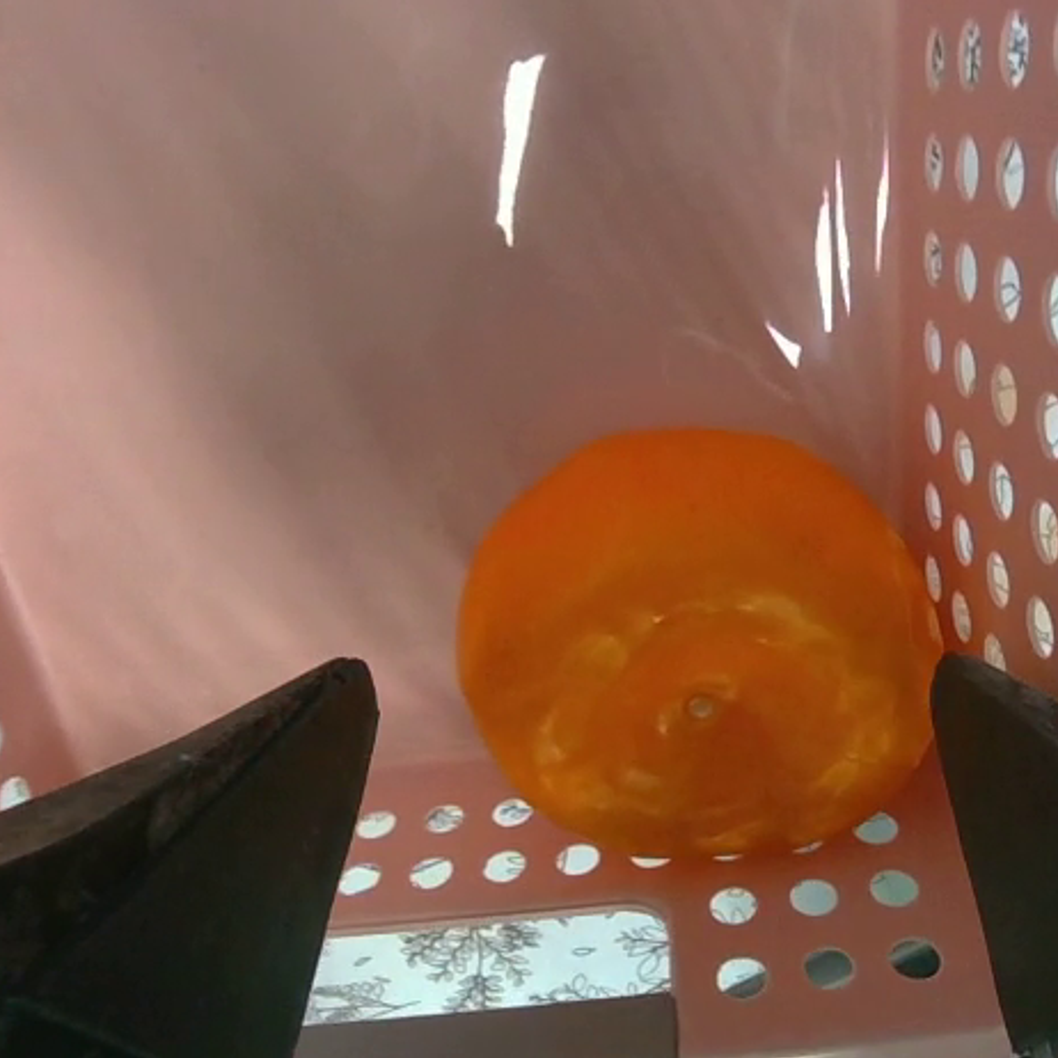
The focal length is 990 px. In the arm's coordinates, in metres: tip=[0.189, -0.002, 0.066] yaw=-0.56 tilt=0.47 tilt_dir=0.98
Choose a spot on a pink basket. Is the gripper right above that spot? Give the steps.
Pink basket: at (136, 344)
Going straight down, the gripper lands at: (652, 662)
Offset right in the picture: about -0.098 m
Offset up in the picture: about 0.041 m
Picture right, in the arm's axes = (cos(yaw), sin(yaw)) = (cos(-0.56), sin(-0.56)) = (0.847, -0.531)
Picture up, in the arm's axes = (-sin(yaw), cos(yaw)) = (0.531, 0.847)
Move = offset right * picture right + offset up * picture up = -0.098 * (0.847, -0.531) + 0.041 * (0.531, 0.847) = (-0.061, 0.087) m
Goal = tip + move = (0.189, -0.002) + (-0.061, 0.087) = (0.128, 0.085) m
Distance to move = sqrt((-0.061)^2 + 0.087^2) = 0.106 m
Lined up (within 0.02 m)? 0.106 >= 0.02, so no
